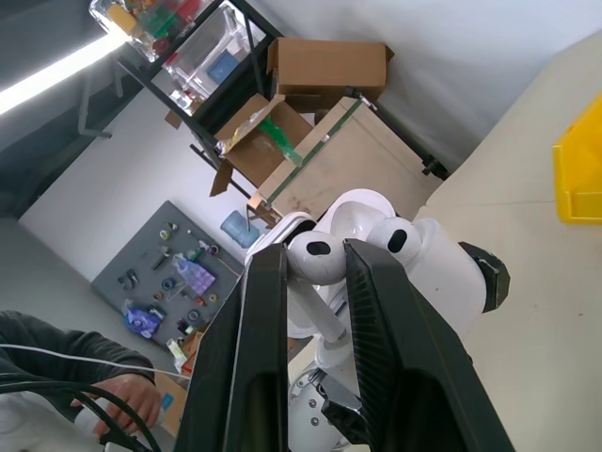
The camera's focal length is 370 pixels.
the point at (283, 396) z distance from camera (cm) ... 6
the point at (298, 161) z distance from camera (cm) ... 99
the point at (316, 418) z distance from camera (cm) ... 27
